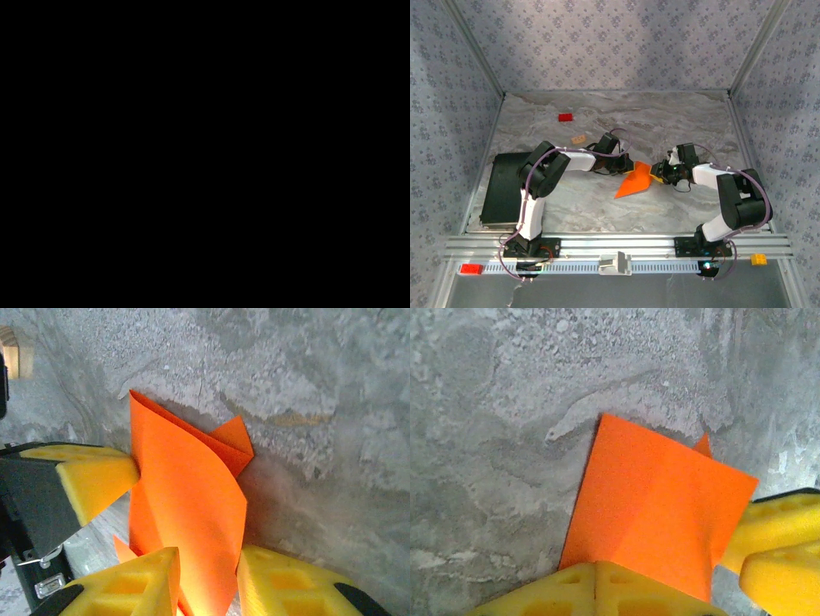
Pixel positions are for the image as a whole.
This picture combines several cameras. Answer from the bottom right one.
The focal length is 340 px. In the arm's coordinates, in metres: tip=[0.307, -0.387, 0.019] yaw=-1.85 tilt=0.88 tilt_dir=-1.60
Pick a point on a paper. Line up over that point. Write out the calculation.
Paper: pixel (657, 502)
Spot straight below the gripper: (581, 576)
Offset right in the image ≈ 0.030 m
Offset up in the image ≈ 0.015 m
Image right, in the arm's axes = (cos(yaw), sin(yaw)) = (cos(-1.85), sin(-1.85)) = (-0.276, -0.961)
Image up, in the arm's axes = (-sin(yaw), cos(yaw)) = (0.961, -0.276)
Move = offset right × image right + offset up × image up = 0.030 × (-0.276, -0.961) + 0.015 × (0.961, -0.276) = (0.006, -0.033) m
Goal = tip + move = (0.307, -0.387) + (0.006, -0.033) = (0.313, -0.420) m
Length of the move = √(0.006² + (-0.033)²) = 0.034 m
Lined up already (within 0.02 m)? 0.034 ≥ 0.02, so no
